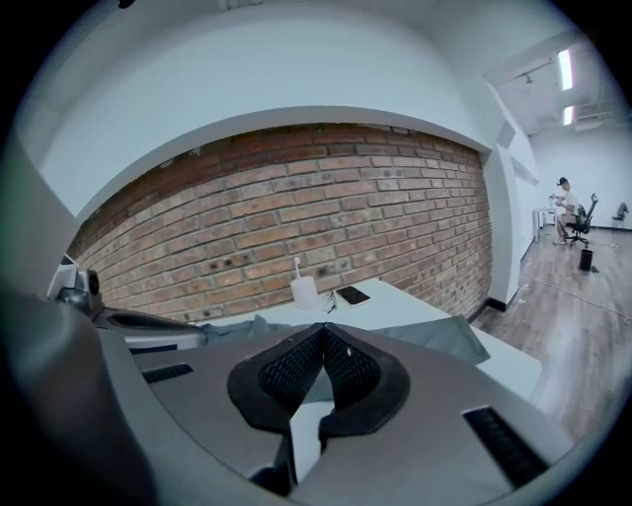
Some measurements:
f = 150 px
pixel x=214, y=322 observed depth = 0.48 m.
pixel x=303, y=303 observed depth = 0.49 m.
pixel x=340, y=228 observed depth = 0.58 m.
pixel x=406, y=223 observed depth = 0.64 m.
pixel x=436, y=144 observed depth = 0.65 m.
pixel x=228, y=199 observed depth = 0.48 m.
